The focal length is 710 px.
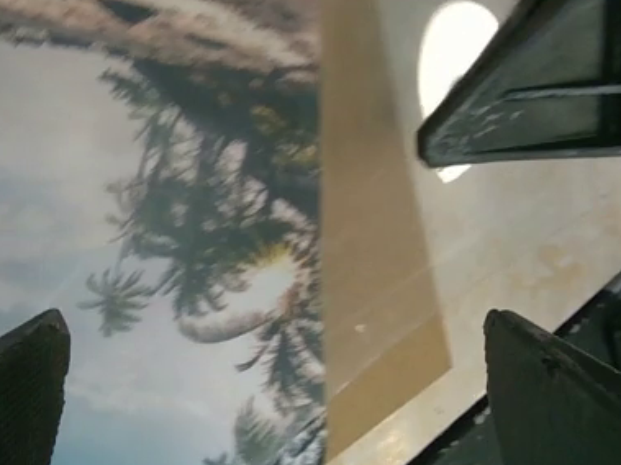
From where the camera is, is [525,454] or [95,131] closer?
[525,454]

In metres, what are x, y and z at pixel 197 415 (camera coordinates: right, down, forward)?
(-0.040, 0.065, 0.248)

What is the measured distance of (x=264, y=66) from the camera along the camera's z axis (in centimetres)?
26.3

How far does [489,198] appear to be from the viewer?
365mm

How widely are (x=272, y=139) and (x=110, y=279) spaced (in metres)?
0.08

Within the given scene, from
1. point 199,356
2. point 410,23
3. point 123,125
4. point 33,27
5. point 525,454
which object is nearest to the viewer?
point 525,454

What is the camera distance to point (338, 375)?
0.29 meters

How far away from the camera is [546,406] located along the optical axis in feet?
0.38

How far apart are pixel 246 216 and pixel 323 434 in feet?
0.32

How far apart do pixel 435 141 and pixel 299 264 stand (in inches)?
2.73

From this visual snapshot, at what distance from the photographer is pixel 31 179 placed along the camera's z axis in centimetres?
20.7

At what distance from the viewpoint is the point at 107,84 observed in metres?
0.22

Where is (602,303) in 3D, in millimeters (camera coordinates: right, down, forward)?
(180, 44, 445)

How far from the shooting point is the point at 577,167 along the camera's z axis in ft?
1.39

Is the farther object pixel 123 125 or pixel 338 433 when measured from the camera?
pixel 338 433

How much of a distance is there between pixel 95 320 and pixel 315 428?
0.350 feet

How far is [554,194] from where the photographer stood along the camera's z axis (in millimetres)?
406

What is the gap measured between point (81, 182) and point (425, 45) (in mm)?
180

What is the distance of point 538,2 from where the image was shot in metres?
0.26

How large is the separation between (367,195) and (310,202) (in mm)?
33

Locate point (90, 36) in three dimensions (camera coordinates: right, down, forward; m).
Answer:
(-0.069, -0.061, 0.217)

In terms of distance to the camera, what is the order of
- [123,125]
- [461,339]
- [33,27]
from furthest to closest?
1. [461,339]
2. [123,125]
3. [33,27]

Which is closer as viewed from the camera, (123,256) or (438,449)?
(123,256)
